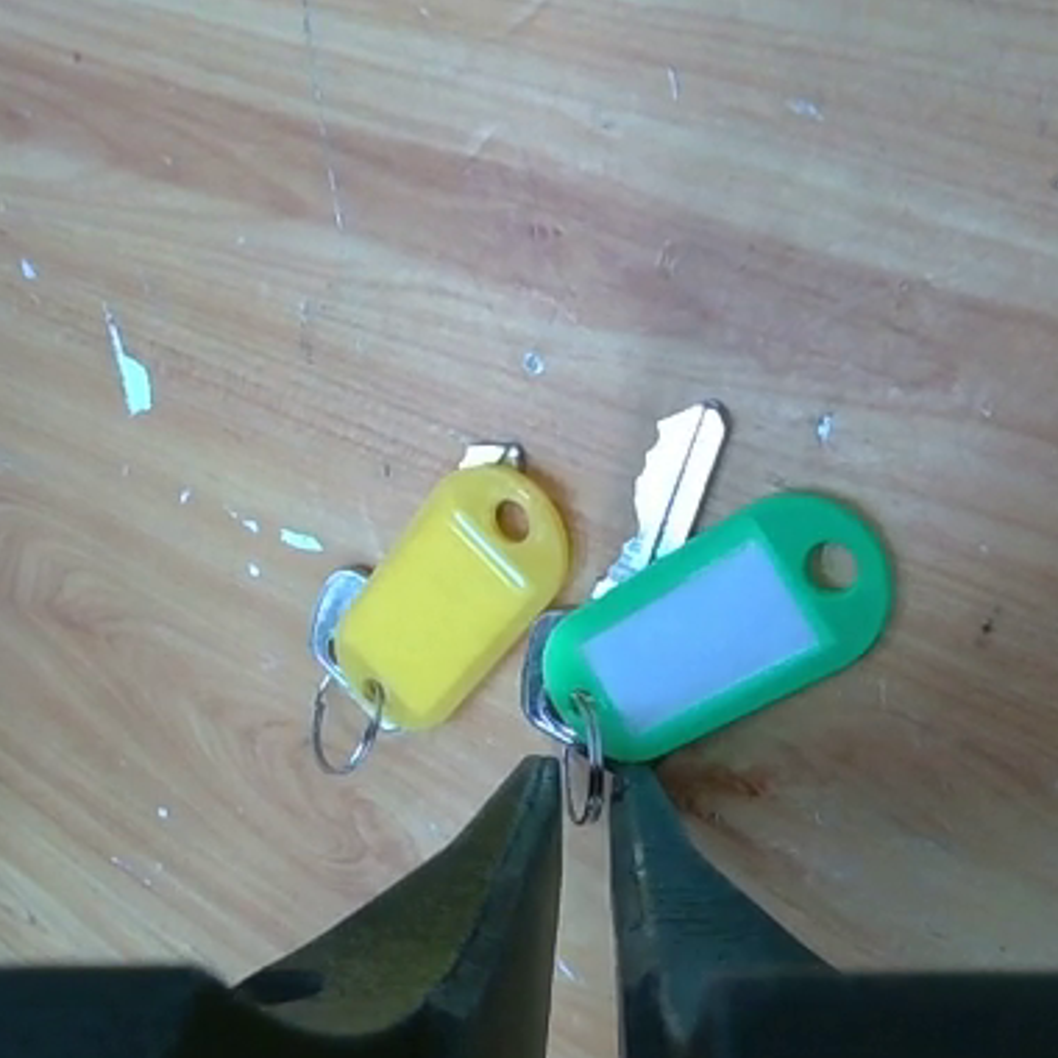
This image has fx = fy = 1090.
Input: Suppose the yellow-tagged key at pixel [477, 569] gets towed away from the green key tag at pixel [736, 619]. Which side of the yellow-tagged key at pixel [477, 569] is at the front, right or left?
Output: left
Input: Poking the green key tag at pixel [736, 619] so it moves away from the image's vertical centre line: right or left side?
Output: left
